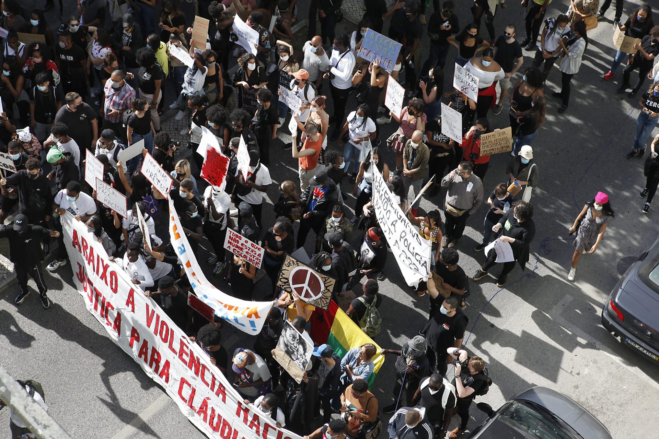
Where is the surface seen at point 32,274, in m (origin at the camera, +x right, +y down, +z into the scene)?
(-4.11, 0.76, 9.92)

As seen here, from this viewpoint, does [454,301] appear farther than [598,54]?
No

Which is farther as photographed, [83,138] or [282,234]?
[83,138]

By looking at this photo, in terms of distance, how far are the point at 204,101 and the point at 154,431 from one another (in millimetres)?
5111

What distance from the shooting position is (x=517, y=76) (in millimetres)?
14336

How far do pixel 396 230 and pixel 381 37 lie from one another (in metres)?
4.16

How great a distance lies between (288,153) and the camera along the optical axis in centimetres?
1273

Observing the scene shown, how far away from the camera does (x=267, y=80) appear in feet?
39.4

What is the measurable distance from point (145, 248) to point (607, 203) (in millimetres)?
6351

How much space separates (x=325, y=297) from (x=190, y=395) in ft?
6.99

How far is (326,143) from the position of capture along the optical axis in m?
11.5

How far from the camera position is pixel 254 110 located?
1190 cm

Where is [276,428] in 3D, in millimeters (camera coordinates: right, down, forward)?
(-593, 2344, 8023)

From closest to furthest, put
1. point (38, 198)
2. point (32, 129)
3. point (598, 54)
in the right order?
point (38, 198)
point (32, 129)
point (598, 54)

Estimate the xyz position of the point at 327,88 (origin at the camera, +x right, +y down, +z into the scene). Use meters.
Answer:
(-0.03, -2.57, 14.06)

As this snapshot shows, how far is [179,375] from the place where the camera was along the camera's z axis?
356 inches

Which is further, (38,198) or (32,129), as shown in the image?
(32,129)

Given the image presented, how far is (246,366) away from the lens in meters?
8.45

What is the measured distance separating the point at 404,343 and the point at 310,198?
2.42 metres

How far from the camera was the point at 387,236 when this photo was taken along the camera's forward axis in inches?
365

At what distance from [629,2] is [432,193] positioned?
23.9ft

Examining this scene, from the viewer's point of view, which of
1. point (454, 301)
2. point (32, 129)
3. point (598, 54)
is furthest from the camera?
point (598, 54)

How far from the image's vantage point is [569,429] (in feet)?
27.4
